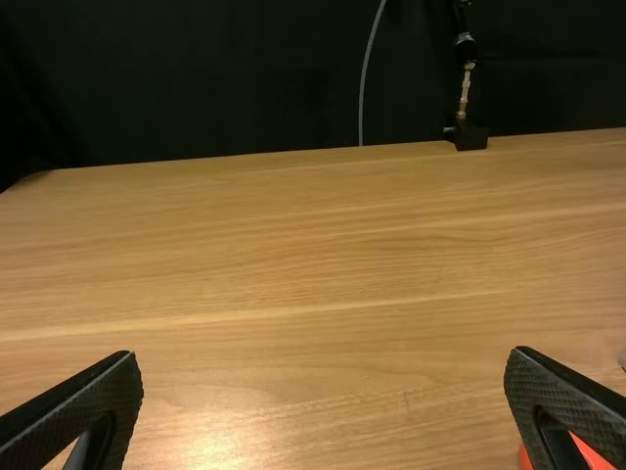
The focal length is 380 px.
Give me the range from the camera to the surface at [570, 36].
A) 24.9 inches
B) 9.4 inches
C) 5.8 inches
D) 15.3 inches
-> A
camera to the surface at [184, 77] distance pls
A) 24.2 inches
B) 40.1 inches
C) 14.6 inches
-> A
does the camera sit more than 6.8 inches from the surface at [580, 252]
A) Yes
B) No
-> A
